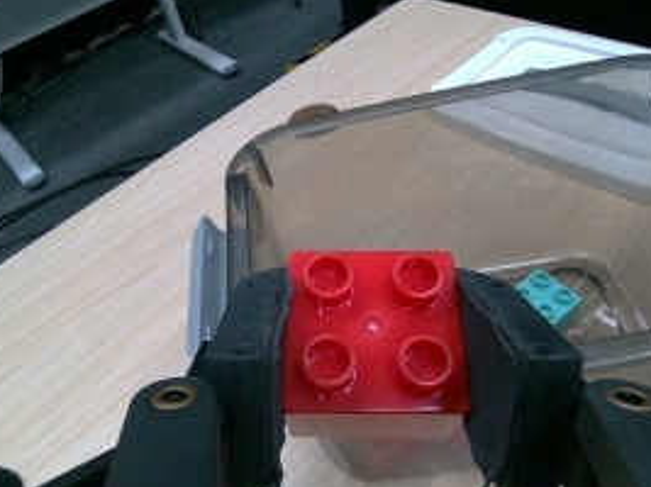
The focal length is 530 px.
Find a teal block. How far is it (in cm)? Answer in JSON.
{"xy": [544, 293], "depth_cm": 30.9}
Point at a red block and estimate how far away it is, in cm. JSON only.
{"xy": [371, 329], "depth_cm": 9.8}
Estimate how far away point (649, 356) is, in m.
0.164
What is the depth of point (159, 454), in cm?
5.8
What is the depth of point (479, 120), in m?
0.279
